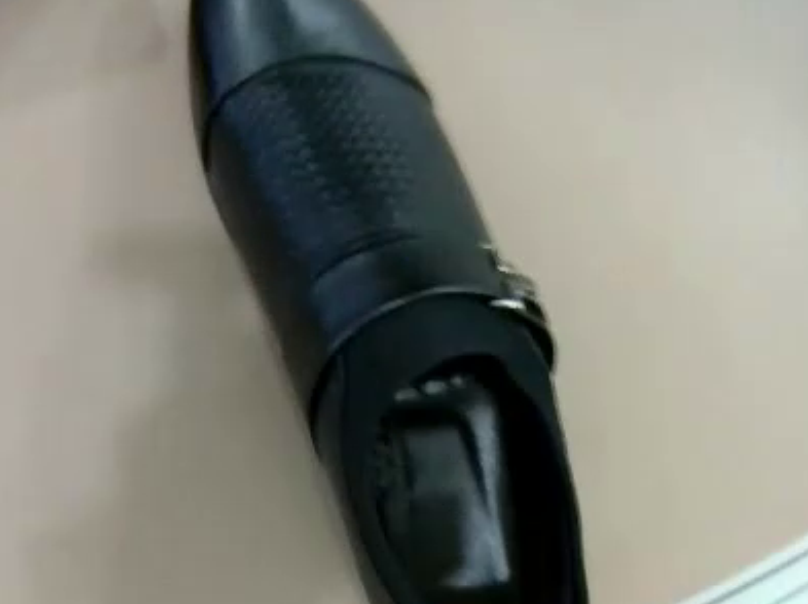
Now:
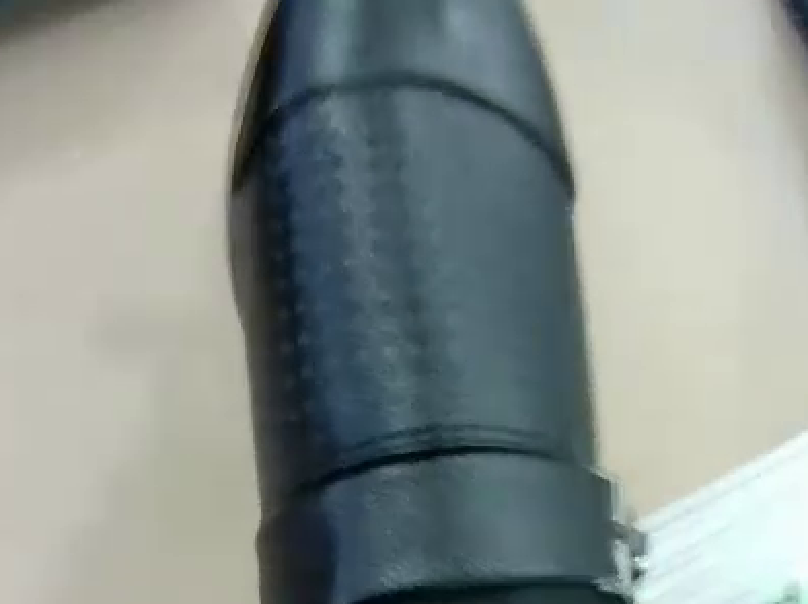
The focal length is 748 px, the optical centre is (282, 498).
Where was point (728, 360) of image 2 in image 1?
[774, 414]
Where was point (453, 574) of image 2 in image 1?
moved
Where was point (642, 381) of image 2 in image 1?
[664, 442]
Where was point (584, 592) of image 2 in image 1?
on the gripper
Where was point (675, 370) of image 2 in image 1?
[707, 428]
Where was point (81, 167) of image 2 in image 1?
out of view
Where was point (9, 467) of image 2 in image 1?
out of view
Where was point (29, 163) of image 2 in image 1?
out of view
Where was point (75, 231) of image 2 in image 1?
out of view
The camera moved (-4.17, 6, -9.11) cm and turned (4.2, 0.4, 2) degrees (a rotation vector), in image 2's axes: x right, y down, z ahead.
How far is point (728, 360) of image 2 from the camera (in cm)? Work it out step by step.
Match in image 1: (774, 414)
Lens distortion: too large to triangulate
Estimated depth ~ 40.7 cm
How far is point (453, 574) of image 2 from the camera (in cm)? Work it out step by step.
Match in image 1: it moved, so can't triangulate
Estimated depth ~ 10.1 cm
